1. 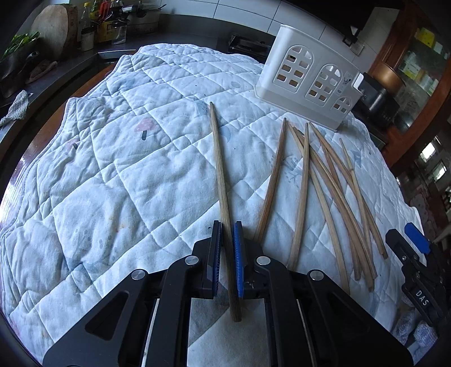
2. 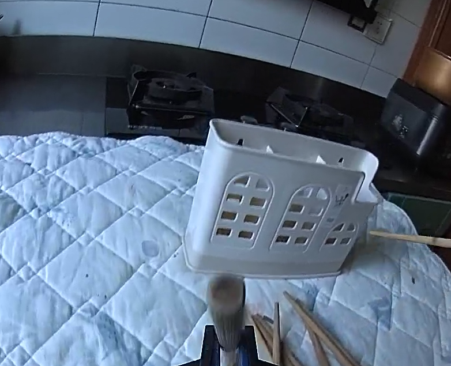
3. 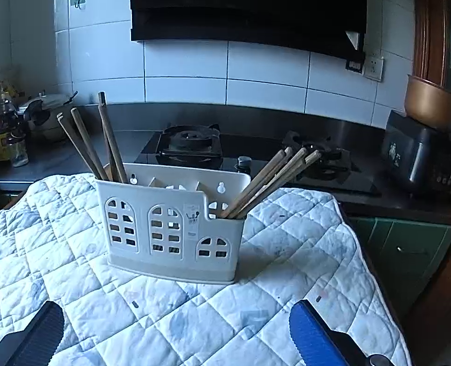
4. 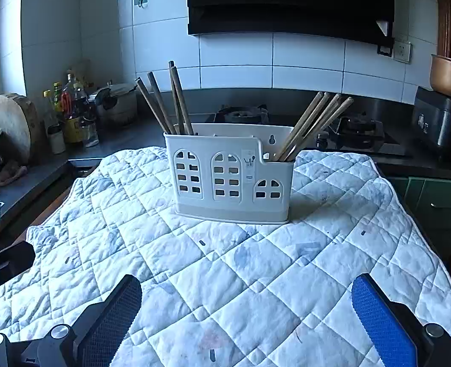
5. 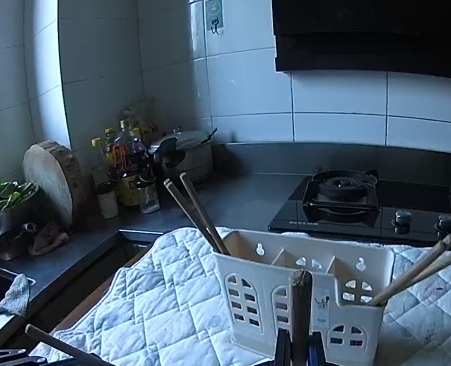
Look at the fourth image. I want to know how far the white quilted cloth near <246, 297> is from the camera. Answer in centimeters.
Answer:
28.3 cm.
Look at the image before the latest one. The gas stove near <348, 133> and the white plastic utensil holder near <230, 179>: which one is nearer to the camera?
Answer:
The nearer one is the white plastic utensil holder.
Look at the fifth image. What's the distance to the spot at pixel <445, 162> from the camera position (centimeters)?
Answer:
Its depth is about 89.2 cm.
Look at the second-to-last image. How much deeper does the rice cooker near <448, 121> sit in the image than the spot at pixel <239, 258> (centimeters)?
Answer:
29.8 cm.
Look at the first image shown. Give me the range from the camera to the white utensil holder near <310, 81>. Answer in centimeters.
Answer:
Estimated at 22.6 cm.
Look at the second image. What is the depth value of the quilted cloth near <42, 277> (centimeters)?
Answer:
Maybe 29.7 cm.
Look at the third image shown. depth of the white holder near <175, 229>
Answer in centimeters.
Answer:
34.6 cm, roughly.
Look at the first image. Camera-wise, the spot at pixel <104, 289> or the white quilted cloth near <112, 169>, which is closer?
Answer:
The spot at pixel <104, 289>, I think.
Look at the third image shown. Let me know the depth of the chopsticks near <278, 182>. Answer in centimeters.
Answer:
Its depth is about 27.9 cm.
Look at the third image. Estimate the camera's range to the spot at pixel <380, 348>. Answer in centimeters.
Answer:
It's roughly 28.9 cm from the lens.
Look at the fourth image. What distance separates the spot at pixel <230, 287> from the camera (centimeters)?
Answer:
Depth: 29.9 cm.
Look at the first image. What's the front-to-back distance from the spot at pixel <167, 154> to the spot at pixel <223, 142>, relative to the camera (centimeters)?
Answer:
Looks like 2.8 cm.
